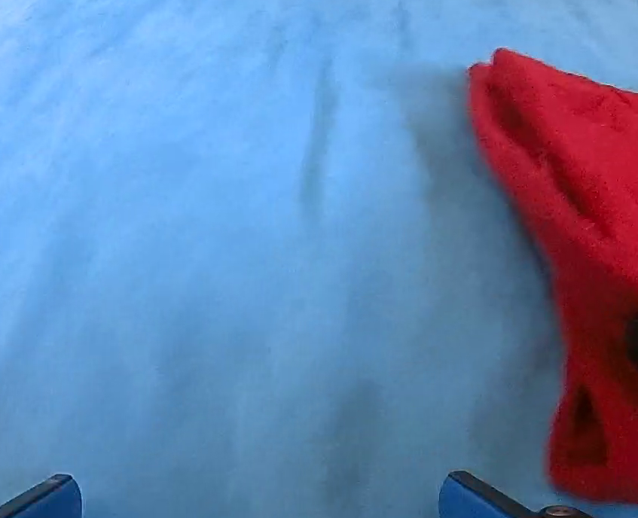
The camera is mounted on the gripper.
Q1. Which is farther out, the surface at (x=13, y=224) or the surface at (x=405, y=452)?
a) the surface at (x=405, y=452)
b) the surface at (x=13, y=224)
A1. b

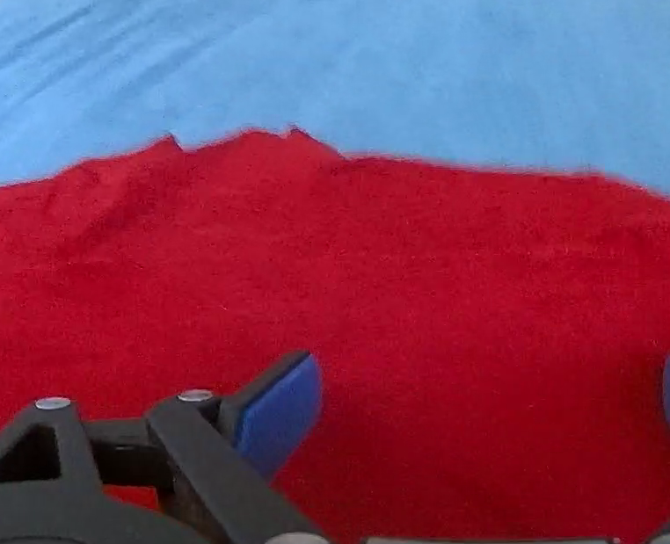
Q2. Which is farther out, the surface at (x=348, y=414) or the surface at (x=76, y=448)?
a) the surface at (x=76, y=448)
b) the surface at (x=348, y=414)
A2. b

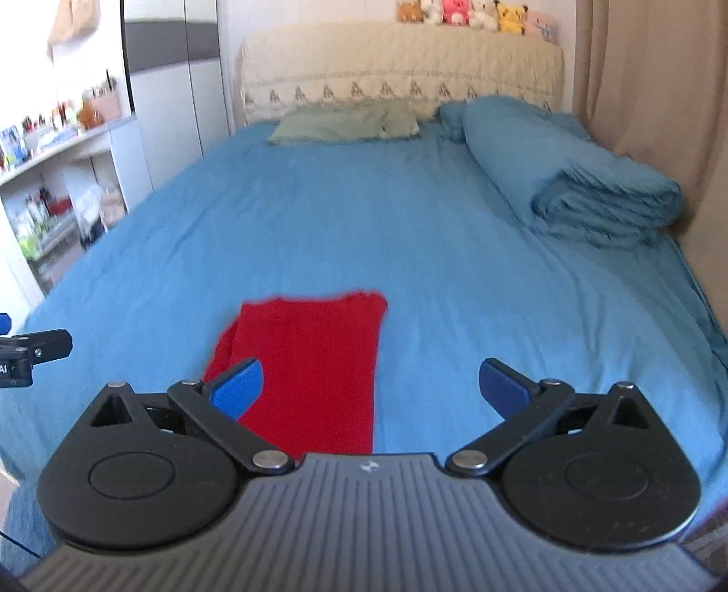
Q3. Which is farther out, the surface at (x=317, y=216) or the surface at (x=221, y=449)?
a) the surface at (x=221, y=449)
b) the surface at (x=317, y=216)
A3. b

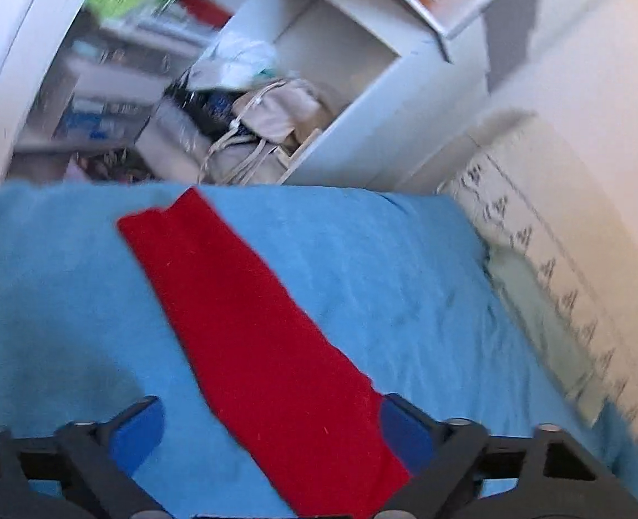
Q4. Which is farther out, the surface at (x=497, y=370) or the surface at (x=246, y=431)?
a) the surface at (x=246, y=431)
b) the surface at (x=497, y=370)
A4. b

